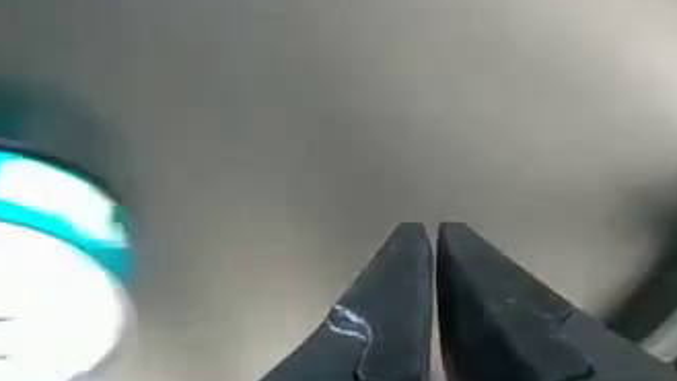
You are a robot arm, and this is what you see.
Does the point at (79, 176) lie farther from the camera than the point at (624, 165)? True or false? False.
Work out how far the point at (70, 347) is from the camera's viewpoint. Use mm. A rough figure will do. Roughly 231 mm.
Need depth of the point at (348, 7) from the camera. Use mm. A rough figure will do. About 203 mm.
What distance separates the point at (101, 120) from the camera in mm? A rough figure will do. Around 216 mm.
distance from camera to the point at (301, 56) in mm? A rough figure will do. 212 mm from the camera.
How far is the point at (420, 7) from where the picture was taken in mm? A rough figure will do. It's about 207 mm away.
